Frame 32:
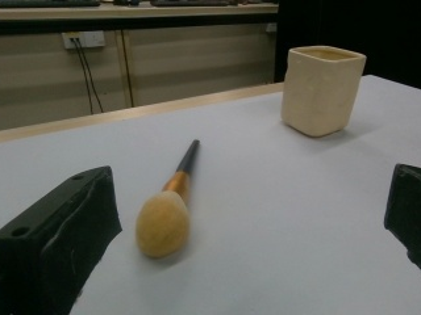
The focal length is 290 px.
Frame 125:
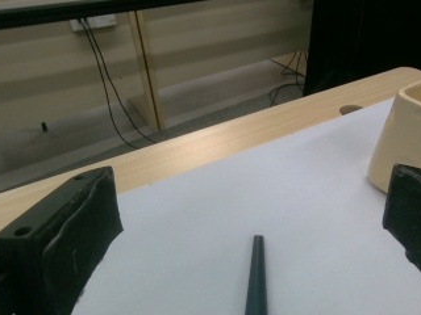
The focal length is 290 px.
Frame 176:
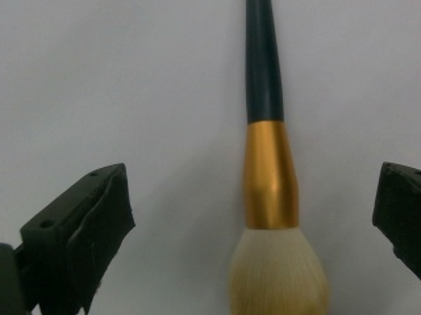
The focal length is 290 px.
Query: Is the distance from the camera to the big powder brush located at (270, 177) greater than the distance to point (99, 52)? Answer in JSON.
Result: {"answer": false}
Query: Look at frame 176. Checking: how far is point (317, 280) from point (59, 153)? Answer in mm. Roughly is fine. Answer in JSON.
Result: {"answer_mm": 134}
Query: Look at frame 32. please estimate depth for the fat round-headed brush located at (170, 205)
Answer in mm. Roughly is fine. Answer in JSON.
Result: {"answer_mm": 222}
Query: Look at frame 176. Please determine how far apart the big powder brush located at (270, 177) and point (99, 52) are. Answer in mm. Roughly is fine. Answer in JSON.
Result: {"answer_mm": 108}
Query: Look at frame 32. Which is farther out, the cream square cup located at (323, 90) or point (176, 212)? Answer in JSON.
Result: {"answer": "cream square cup located at (323, 90)"}
